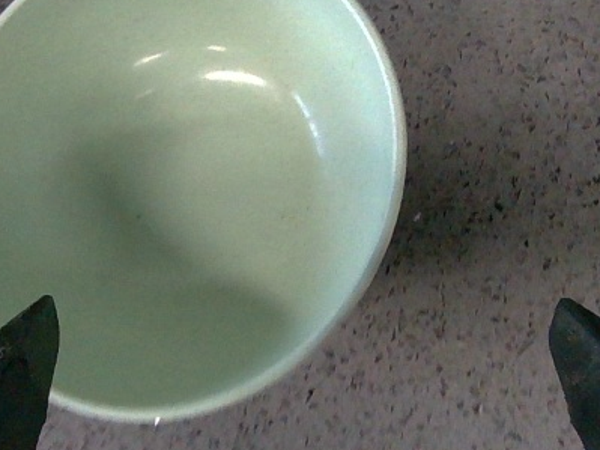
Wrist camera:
Report the depth value at pixel (160,57). Use centimetres. Digits only. -> 19.4
Give me the range from the camera to the green bowl at (167,173). Use centimetres. Digits only. -> 20.8
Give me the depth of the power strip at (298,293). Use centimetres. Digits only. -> not visible
